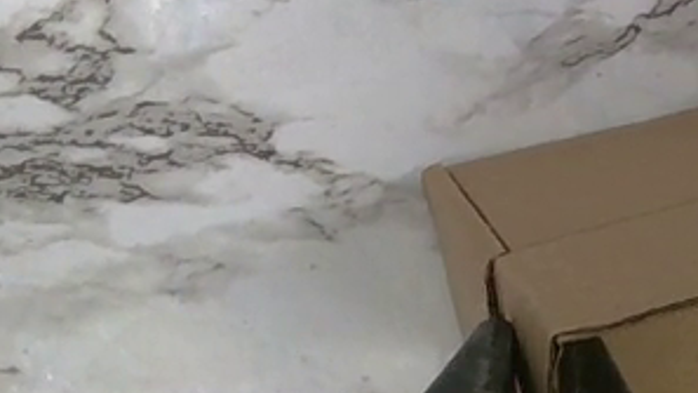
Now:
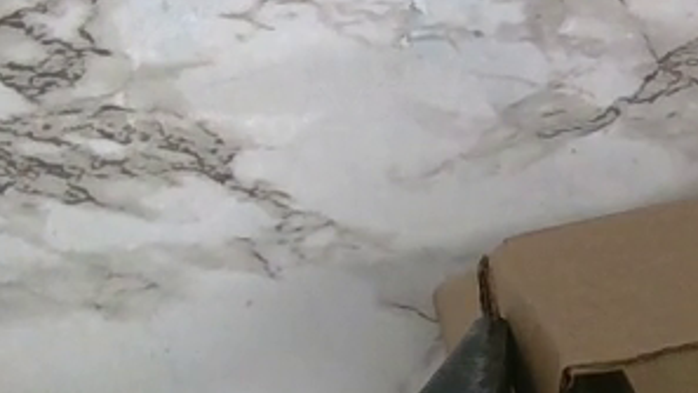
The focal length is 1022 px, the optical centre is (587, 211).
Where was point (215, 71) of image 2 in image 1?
[239, 52]
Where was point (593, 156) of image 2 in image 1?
[619, 77]
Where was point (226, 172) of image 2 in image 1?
[268, 149]
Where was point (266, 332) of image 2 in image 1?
[333, 291]
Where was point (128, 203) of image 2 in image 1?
[181, 192]
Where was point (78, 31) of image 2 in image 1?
[98, 34]
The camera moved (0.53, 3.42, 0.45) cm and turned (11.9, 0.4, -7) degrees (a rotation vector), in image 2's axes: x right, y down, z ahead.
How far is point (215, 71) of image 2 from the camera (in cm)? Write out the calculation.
Same point in image 1: (239, 52)
Lens distortion: small
Without the rotation = (239, 52) rotated by (-11.9, -0.4, 7) degrees = (245, 224)
Shift in y = 224 − 71 = 153 px
Pixels from centre = 224 − 211 = 13 px
Depth = (focal length × move down − pixels from centre × move ahead) / shift = (1022 × 3.42 − 13 × 0.45) / 153 = (3495.24 − 5.85) / 153 = 3489.39 / 153 = 22.8 cm
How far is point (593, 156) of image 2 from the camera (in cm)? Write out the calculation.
Same point in image 1: (619, 77)
Lens distortion: small
Without the rotation = (619, 77) rotated by (-11.9, -0.4, 7) degrees = (615, 294)
Shift in y = 294 − 156 = 138 px
Pixels from centre = 294 − 211 = 83 px
Depth = (focal length × move down − pixels from centre × move ahead) / shift = (1022 × 3.42 − 83 × 0.45) / 138 = (3495.24 − 37.35) / 138 = 3457.89 / 138 = 25.1 cm
